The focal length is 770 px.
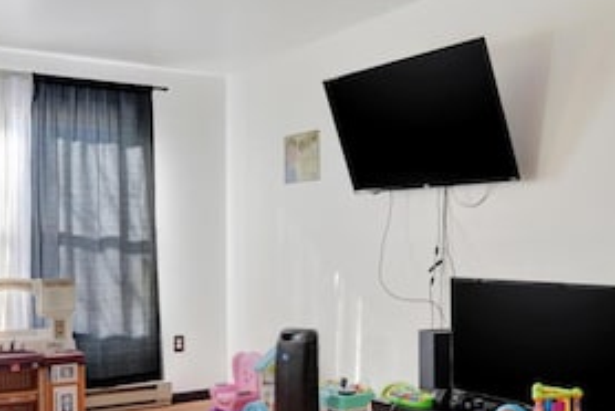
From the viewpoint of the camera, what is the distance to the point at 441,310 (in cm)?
402

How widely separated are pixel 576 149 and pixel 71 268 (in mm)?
3505

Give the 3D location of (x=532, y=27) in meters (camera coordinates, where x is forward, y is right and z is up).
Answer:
(3.55, 1.02, 0.81)

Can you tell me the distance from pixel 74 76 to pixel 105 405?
7.70ft

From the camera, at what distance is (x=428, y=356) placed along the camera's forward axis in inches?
144

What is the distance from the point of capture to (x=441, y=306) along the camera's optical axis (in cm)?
402

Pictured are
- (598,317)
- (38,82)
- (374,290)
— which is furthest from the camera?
(38,82)

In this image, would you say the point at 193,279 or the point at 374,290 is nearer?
the point at 374,290

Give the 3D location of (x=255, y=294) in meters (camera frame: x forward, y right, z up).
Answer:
(5.69, -0.39, -0.67)

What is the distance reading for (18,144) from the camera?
5.20 meters

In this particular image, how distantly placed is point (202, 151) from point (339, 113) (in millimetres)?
1981

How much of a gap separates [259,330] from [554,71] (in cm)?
300

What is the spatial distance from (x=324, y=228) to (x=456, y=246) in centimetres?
120

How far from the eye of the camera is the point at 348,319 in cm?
468

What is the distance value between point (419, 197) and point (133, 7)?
6.18 ft

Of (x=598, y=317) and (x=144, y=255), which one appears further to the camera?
(x=144, y=255)

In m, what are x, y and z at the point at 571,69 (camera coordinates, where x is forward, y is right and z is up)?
(3.38, 1.15, 0.59)

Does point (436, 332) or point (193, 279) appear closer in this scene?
point (436, 332)

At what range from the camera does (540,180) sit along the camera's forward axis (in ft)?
11.5

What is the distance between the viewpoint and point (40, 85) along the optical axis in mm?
5295

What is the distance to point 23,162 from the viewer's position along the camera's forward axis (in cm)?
520

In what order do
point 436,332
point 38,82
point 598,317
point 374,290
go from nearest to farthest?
1. point 598,317
2. point 436,332
3. point 374,290
4. point 38,82

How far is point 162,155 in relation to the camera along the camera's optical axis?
5.79 m
